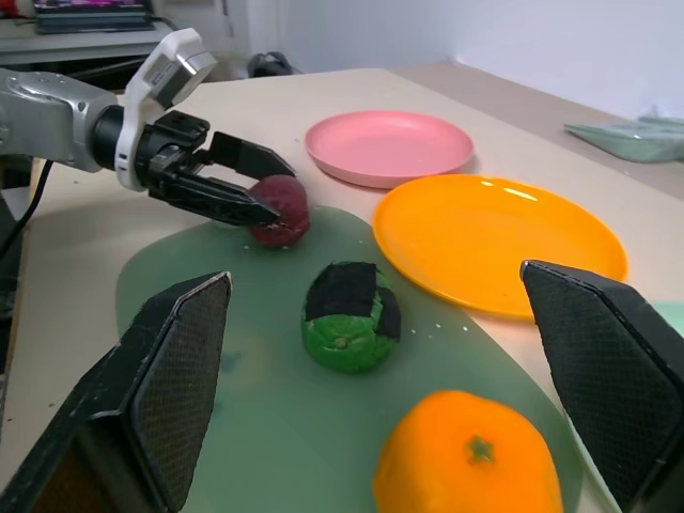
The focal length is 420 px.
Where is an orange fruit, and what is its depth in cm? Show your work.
Position in the image: (464, 454)
Edges: (382, 452), (548, 452)
Span in pixels = 548 - 382 = 166 px
Actual span: about 6.5 cm
Distance = focal length * actual span / span in pixels = 420 * 6.5 / 166 = 16.4 cm
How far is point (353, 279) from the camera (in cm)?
23.8
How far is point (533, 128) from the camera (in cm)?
58.0
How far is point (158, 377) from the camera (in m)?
0.06
